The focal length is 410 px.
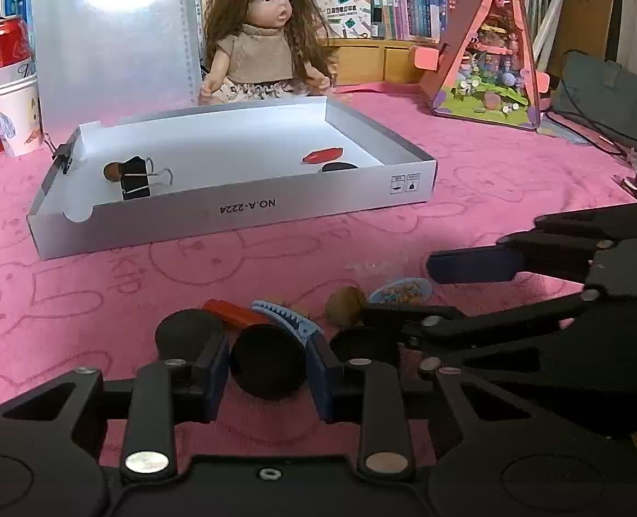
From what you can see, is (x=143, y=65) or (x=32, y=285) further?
(x=143, y=65)

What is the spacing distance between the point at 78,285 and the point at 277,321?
0.421 feet

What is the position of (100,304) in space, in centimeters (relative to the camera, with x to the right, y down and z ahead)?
(-12.1, 2.7, 20.5)

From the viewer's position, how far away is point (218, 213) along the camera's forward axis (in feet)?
0.855

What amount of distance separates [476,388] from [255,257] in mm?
184

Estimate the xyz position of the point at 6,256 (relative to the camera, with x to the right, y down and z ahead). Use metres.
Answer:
(-0.223, 0.000, 0.232)

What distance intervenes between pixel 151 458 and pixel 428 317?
128 mm

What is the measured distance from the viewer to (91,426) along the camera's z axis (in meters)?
0.073

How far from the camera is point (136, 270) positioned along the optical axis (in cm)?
23.3

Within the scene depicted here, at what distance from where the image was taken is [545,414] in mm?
71

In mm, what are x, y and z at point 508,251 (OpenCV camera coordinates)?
(95, -3, 189)

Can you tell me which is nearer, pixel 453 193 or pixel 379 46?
pixel 453 193

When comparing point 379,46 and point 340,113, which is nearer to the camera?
point 340,113

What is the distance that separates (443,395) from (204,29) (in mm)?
568

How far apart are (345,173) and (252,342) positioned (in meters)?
0.156

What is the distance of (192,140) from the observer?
411 millimetres

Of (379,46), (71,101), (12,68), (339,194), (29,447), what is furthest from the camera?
(379,46)

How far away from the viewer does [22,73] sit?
36.1cm

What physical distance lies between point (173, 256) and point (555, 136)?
1.917 ft

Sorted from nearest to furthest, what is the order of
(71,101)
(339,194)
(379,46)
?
(339,194), (71,101), (379,46)

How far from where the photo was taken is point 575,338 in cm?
10.7

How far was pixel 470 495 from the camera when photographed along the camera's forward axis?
0.170ft

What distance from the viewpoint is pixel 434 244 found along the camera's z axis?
0.277m
